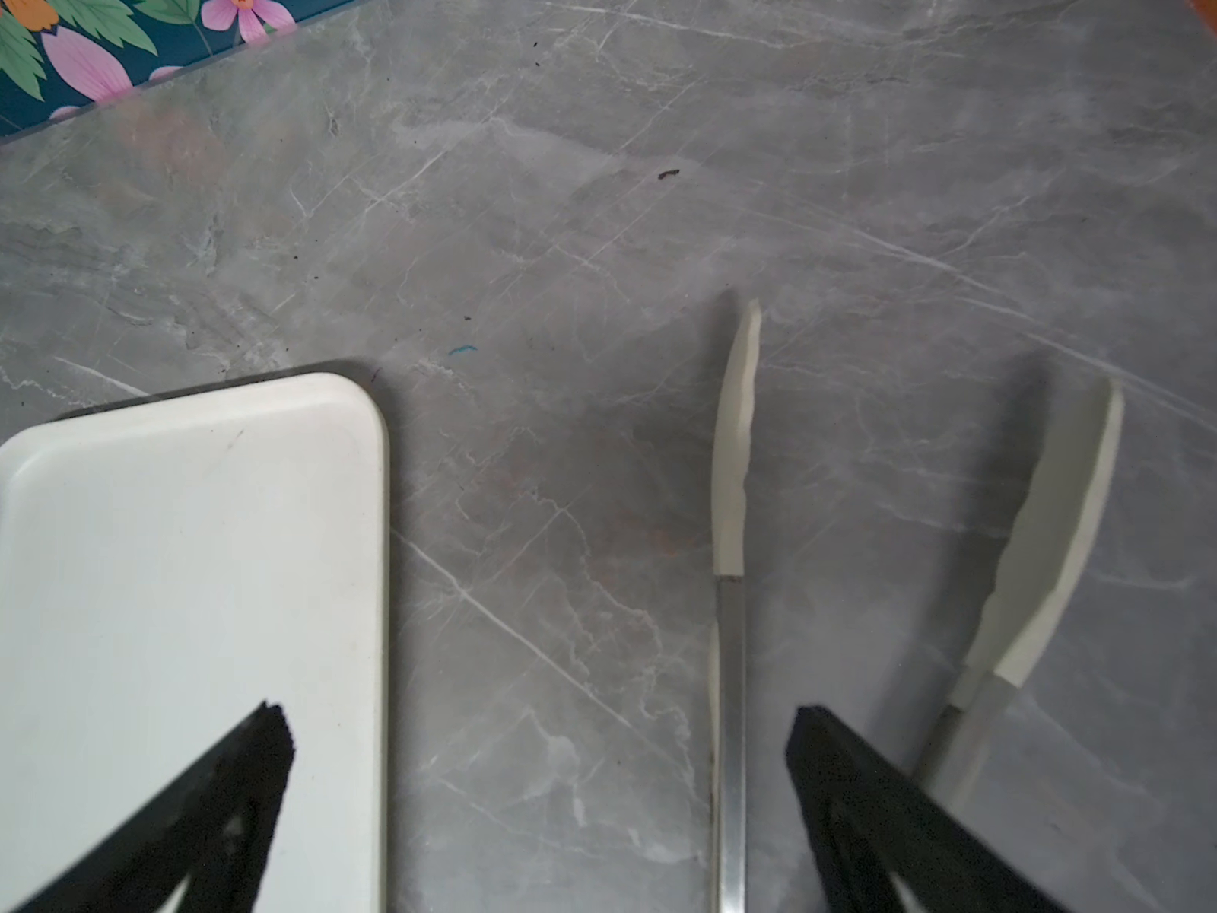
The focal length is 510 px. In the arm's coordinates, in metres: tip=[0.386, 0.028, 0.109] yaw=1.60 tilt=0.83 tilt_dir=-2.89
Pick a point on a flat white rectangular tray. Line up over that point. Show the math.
Flat white rectangular tray: pixel (151, 554)
Going straight down, the gripper lands at: (594, 686)
Offset right in the image ≈ -0.199 m
Offset up in the image ≈ 0.050 m
Image right, in the arm's axes = (cos(yaw), sin(yaw)) = (cos(1.60), sin(1.60)) = (-0.029, 1.000)
Image up, in the arm's axes = (-sin(yaw), cos(yaw)) = (-1.000, -0.029)
Move = offset right × image right + offset up × image up = -0.199 × (-0.029, 1.000) + 0.050 × (-1.000, -0.029) = (-0.044, -0.200) m
Target = tip + move = (0.386, 0.028) + (-0.044, -0.200) = (0.342, -0.172) m
Distance to move = √((-0.044)² + (-0.200)²) = 0.205 m
Lined up already (within 0.02 m)? 0.205 ≥ 0.02, so no
